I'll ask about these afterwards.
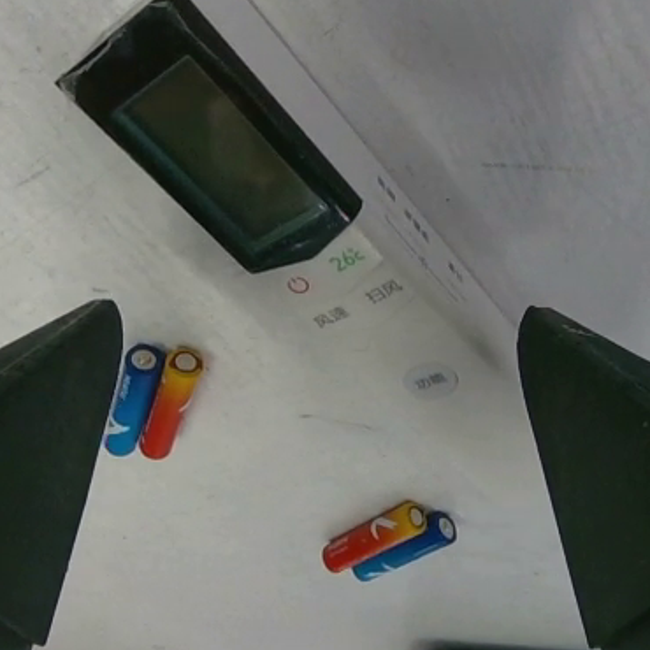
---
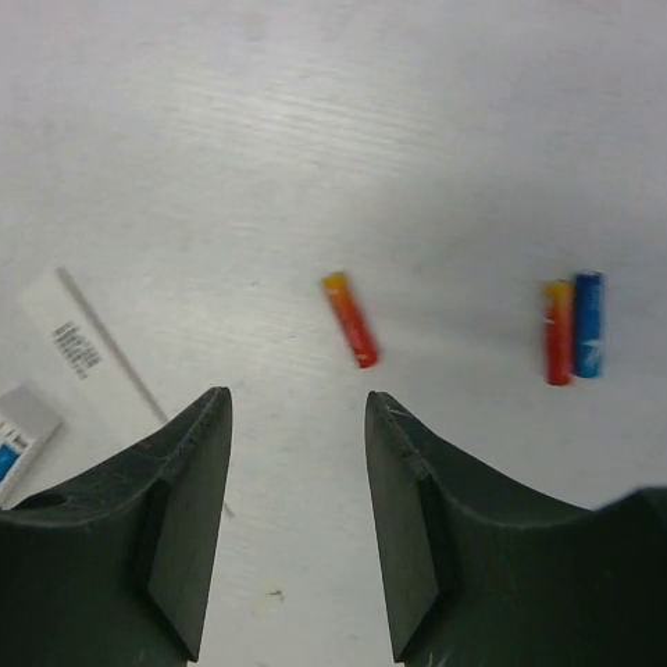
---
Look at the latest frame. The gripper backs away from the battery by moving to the left.
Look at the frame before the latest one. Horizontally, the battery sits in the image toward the right.
